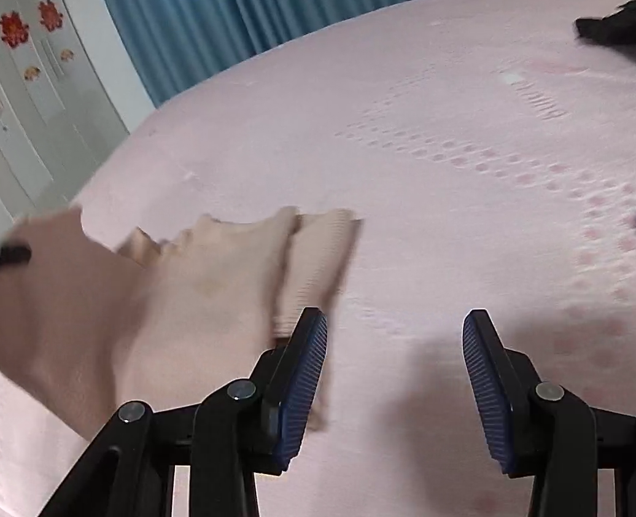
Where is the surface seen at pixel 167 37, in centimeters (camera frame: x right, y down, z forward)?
(-98.4, -127.7, 189.3)

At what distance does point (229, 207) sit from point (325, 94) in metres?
0.312

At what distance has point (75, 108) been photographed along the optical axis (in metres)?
1.897

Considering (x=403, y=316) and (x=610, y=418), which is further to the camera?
(x=403, y=316)

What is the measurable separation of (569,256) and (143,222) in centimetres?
56.7

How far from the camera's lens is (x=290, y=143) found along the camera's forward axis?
0.522m

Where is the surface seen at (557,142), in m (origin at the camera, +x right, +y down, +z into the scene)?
(0.218, -0.105, 0.287)

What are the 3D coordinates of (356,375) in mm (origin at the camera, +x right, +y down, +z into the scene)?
(21, 69, 217)

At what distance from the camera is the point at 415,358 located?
0.207 metres

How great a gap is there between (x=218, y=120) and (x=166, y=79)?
1.654 m

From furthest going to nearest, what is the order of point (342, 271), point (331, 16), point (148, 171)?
point (331, 16) → point (148, 171) → point (342, 271)

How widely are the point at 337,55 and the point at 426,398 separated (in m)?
0.882

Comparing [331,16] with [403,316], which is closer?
[403,316]

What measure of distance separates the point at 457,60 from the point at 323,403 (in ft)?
1.846

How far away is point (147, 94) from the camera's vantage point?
220.4cm

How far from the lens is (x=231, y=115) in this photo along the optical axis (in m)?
0.800

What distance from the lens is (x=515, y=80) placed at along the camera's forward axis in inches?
15.93

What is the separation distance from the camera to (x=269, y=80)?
922mm

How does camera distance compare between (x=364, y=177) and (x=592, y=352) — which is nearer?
(x=592, y=352)

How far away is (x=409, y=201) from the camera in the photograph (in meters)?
0.315

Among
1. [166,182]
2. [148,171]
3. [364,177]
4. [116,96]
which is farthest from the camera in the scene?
[116,96]

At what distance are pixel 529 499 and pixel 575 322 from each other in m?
0.102

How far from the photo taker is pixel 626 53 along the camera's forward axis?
354 millimetres
